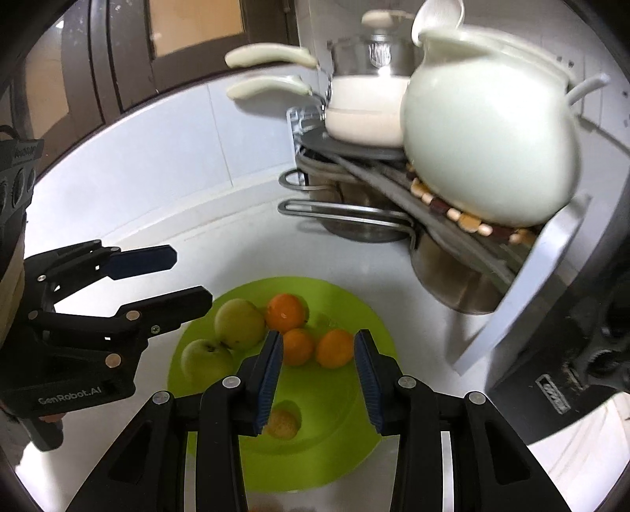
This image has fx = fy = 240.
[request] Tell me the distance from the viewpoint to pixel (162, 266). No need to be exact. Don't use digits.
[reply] Fifteen centimetres
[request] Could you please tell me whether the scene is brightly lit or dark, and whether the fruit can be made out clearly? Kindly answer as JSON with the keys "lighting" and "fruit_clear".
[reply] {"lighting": "bright", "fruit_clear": true}
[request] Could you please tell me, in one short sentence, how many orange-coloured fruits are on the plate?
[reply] There are three orange-coloured fruits on the plate.
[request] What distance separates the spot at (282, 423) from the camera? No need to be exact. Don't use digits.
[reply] Sixteen centimetres
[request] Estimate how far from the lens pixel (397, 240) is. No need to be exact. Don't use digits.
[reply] Thirty-three centimetres
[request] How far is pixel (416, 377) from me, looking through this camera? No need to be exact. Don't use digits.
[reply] Twenty centimetres
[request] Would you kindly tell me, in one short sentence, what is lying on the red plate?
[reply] The plate is actually bright green rather than red, and it has several pieces of fruit on it.
